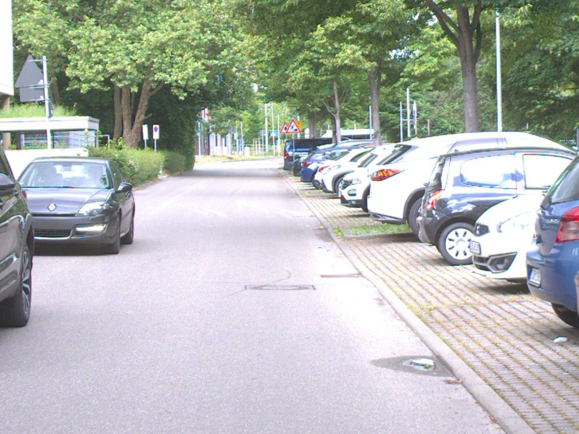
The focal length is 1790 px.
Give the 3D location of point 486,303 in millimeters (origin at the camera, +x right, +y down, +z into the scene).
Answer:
(1945, 847, 17649)

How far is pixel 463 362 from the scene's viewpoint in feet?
42.5

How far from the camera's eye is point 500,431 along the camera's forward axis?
10011 mm

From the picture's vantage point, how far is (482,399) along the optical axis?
11272 millimetres

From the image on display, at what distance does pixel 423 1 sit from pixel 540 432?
25.1 metres

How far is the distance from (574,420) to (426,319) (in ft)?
21.4

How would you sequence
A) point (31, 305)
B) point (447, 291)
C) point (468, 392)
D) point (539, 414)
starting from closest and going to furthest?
point (539, 414) < point (468, 392) < point (31, 305) < point (447, 291)

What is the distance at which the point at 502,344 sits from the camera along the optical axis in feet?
46.0

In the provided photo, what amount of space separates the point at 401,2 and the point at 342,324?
12813mm

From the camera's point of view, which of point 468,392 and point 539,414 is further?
point 468,392

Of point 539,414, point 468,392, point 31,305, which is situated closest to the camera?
point 539,414

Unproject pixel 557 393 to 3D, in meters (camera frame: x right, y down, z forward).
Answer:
(1.66, 1.09, 11.09)

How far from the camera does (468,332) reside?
15088mm

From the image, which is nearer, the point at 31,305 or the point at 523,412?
the point at 523,412

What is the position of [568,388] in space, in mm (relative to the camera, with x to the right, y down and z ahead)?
(1772, 1080, 11382)

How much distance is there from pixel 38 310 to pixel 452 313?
12.7 feet

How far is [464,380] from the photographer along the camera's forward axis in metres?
12.2

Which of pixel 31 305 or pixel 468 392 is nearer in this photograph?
pixel 468 392

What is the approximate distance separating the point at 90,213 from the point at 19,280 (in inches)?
466

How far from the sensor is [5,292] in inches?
542

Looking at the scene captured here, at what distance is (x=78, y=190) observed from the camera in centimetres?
2696

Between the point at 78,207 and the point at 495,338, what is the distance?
491 inches

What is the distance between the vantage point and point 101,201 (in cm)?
2629
